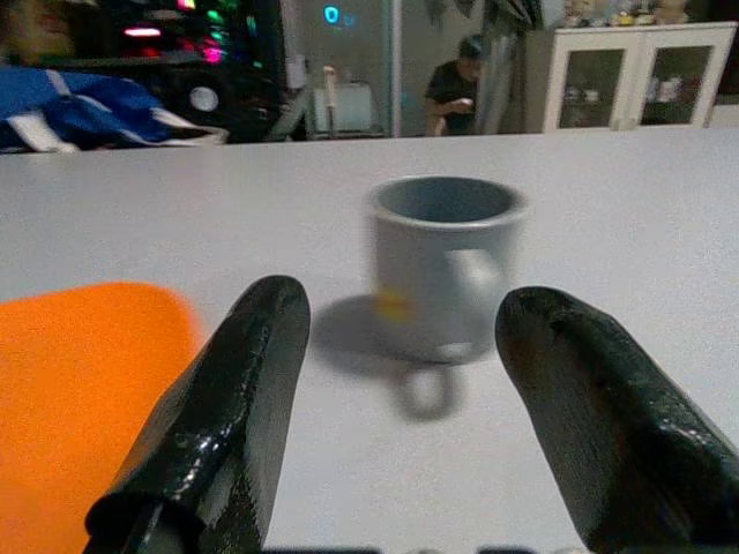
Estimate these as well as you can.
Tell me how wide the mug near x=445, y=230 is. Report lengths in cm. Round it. I'd estimate 7 cm.
